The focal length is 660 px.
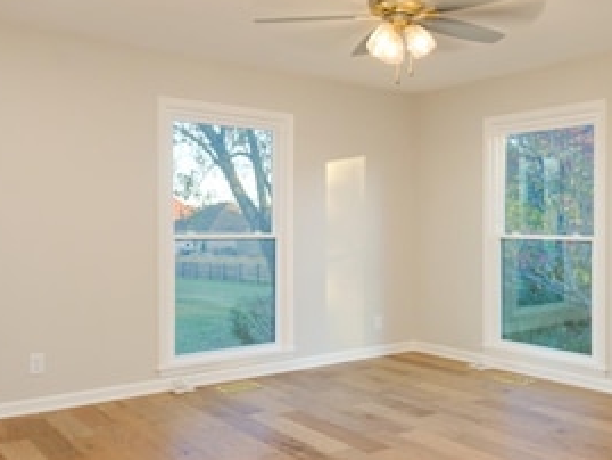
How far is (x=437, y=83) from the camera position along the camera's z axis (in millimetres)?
5728

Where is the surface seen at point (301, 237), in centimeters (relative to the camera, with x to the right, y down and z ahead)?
(-2, 7, 557)

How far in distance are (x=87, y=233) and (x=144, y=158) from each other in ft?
2.16

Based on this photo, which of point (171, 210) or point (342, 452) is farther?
point (171, 210)

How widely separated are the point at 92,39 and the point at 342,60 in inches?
68.6

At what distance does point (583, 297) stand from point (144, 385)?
3.31m

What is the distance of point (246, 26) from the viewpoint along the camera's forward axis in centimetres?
420

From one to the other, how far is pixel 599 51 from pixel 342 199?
2.40 meters

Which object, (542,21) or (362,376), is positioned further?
(362,376)

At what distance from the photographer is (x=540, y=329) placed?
17.2 feet

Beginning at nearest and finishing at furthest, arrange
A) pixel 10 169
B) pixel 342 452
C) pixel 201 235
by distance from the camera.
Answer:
pixel 342 452 < pixel 10 169 < pixel 201 235

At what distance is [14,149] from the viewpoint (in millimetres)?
4382

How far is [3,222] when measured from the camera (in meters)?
4.34

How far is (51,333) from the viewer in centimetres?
450

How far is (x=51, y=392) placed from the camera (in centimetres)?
449

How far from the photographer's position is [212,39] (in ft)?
14.9

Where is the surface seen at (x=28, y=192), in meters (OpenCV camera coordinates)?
(-1.75, -0.24, 4.42)

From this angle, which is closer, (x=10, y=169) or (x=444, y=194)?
(x=10, y=169)

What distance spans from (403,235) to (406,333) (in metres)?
0.95

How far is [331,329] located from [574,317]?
2.05 metres

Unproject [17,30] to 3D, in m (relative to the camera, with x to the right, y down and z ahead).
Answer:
(-1.80, -1.25, 4.39)

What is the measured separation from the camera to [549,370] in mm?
5053

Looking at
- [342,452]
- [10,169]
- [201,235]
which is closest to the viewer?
[342,452]
